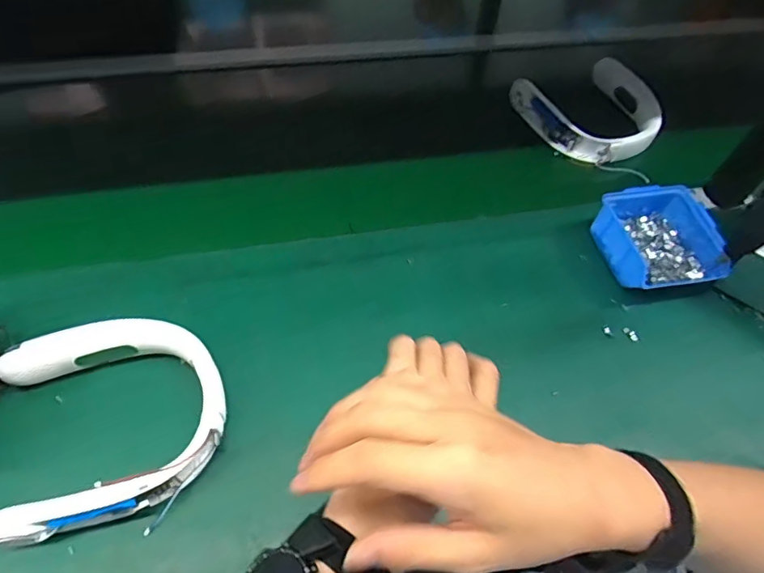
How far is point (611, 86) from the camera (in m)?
0.802
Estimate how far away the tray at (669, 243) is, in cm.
65.3
